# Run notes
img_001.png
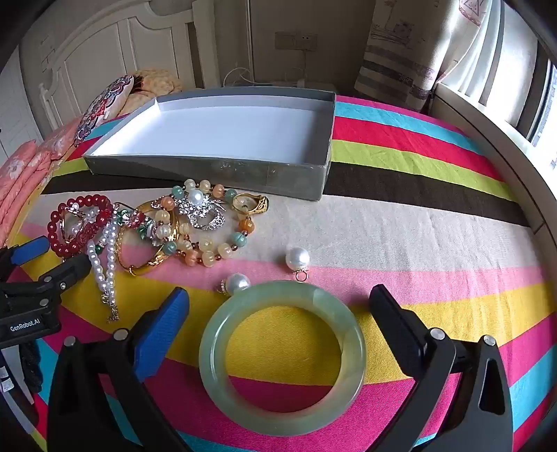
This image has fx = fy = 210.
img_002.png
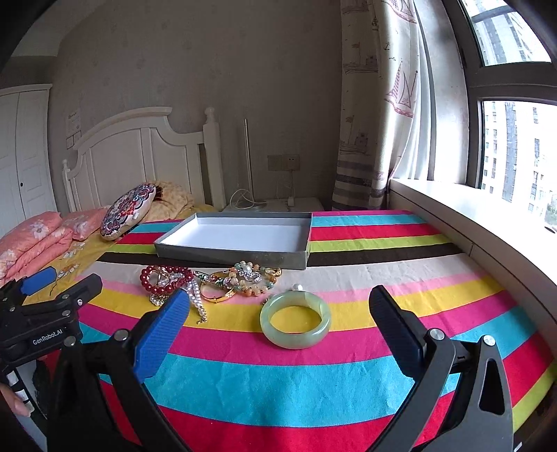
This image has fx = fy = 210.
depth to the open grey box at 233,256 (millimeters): 333
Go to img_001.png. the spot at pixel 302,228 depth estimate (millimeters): 142
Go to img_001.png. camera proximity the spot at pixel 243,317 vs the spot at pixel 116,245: spot at pixel 243,317
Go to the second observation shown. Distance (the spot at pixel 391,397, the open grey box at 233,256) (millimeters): 290
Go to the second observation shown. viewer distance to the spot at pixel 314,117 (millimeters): 1033
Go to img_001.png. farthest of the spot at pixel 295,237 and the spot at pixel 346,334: spot at pixel 295,237
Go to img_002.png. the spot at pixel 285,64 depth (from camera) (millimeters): 912
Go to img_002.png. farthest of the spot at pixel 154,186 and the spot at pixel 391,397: spot at pixel 154,186
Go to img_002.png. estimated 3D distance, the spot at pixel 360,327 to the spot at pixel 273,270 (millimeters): 156
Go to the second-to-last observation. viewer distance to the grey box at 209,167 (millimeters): 149
